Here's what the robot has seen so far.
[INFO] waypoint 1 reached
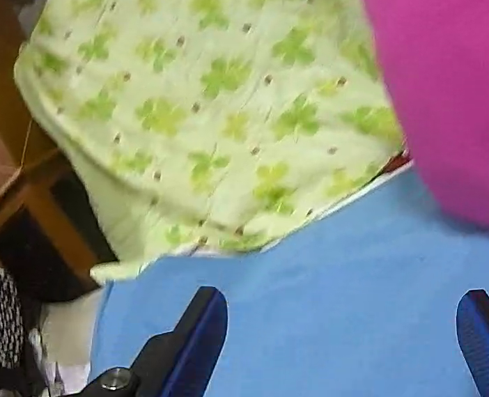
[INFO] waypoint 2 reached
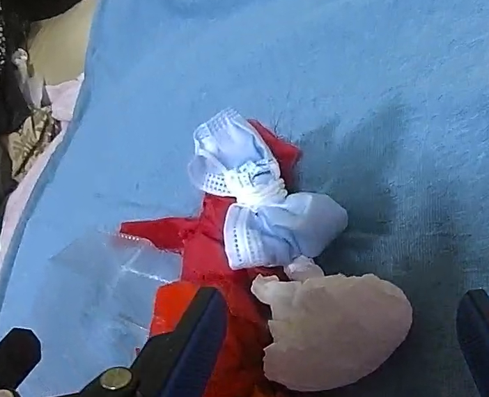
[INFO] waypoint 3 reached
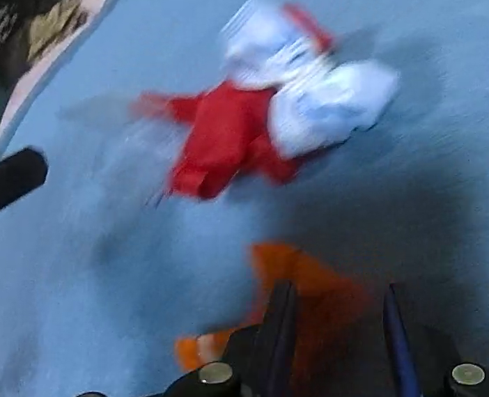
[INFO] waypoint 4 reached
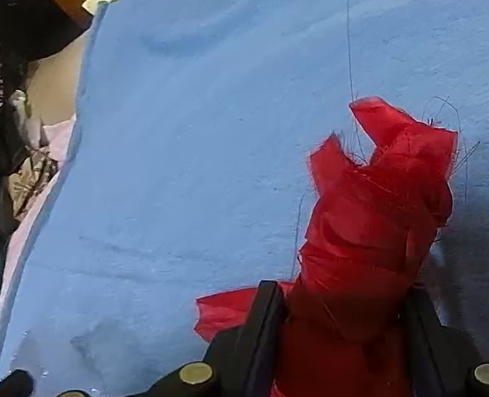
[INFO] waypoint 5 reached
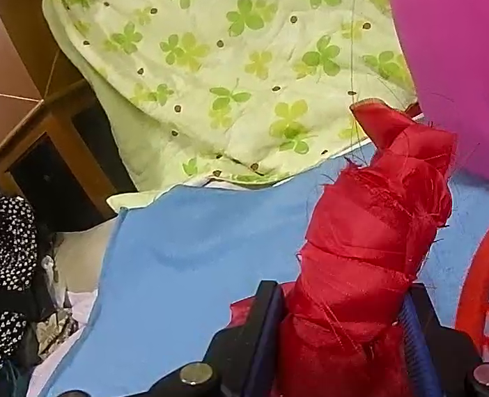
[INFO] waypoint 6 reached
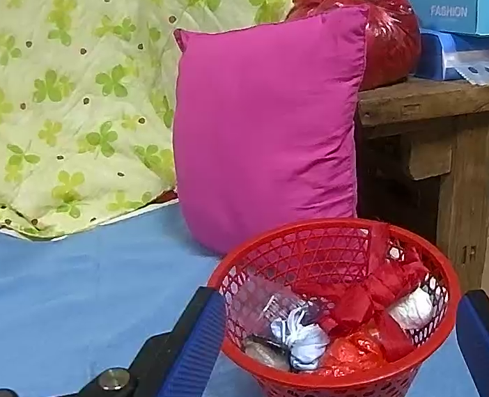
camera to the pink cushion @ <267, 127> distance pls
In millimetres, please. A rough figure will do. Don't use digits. Five hundred thirty-five millimetres
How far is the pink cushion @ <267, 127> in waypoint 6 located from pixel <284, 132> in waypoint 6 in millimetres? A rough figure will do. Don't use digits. Twenty-six millimetres
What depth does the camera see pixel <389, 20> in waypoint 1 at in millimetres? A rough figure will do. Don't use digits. Three hundred eighty-nine millimetres
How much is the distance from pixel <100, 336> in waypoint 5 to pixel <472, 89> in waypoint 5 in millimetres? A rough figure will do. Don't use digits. Six hundred eighty-five millimetres
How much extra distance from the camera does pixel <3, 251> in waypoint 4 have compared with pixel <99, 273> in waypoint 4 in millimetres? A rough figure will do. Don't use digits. Two hundred sixty-four millimetres
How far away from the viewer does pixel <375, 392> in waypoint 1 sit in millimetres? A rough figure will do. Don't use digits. Three hundred forty millimetres
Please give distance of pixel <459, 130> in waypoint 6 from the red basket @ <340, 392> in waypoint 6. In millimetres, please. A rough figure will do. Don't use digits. Four hundred eighty-eight millimetres
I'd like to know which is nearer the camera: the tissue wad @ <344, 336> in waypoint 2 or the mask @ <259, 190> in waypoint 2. The tissue wad
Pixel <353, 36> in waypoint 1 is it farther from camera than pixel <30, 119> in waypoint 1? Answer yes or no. No
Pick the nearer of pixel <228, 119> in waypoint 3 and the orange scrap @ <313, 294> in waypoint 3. The orange scrap @ <313, 294> in waypoint 3
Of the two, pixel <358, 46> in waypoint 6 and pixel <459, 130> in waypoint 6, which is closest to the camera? Pixel <358, 46> in waypoint 6
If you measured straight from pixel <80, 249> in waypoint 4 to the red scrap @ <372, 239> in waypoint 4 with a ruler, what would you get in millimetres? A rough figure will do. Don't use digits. Three hundred fifty-three millimetres
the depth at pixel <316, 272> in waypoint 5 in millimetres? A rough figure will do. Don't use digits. One hundred fourteen millimetres
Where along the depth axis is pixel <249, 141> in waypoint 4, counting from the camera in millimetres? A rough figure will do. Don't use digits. Three hundred millimetres
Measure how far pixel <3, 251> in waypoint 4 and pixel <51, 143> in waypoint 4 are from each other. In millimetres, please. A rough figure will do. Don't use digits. Two hundred thirteen millimetres
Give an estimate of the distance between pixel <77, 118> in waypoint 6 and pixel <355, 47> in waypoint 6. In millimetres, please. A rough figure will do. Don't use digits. Nine hundred eighteen millimetres
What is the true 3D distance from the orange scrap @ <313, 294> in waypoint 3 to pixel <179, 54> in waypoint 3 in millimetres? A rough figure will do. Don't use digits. Two hundred forty-five millimetres
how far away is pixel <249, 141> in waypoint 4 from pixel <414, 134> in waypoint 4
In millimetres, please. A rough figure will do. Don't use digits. One hundred eighty-seven millimetres
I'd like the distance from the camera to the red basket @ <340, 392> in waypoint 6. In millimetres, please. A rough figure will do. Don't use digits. Three hundred thirteen millimetres
